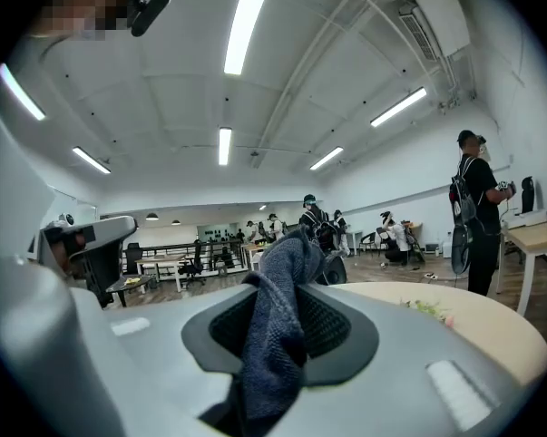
From where the camera stands, is the spot at (272, 112) or the spot at (229, 271) closer?
Answer:
spot at (272, 112)
Give me the depth of the spot at (250, 198). Report lengths in metres. Number only.
Answer:
4.31
Of the two, the spot at (219, 102) and the spot at (341, 150), which one is farther back?
Answer:
spot at (341, 150)
Check whether the distance from the camera to the spot at (228, 284) is below 6.4 m. (Y/N)
Answer:
Y
Looking at this photo, what's the depth of the spot at (166, 133) in metres? Number only.
Answer:
2.39
Distance, the spot at (228, 284) to the spot at (272, 112) in metres? Number only.
Answer:
3.90
